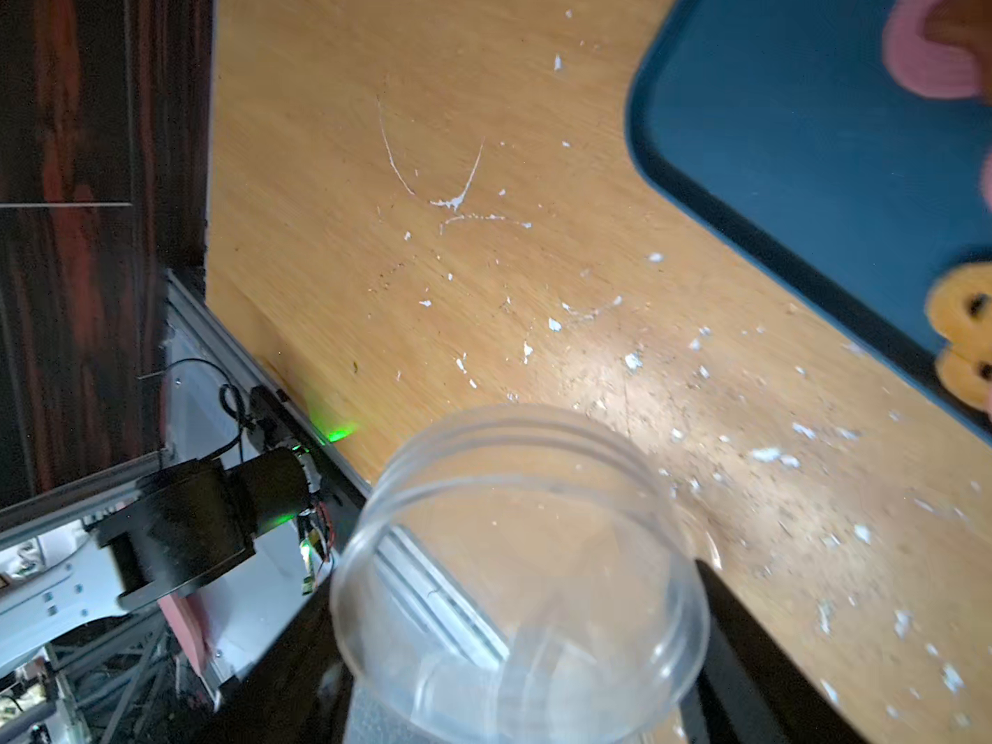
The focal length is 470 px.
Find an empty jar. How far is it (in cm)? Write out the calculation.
Location: (520, 559)
Edge pixels: (334, 574), (699, 574)
Span in pixels = 699 - 334 = 365 px
Real span ≈ 6.0 cm
Depth = focal length · real span / span in pixels = 470 · 6.0 / 365 = 7.7 cm
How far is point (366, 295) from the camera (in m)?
0.368
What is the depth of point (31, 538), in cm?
56.5
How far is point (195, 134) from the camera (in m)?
0.529
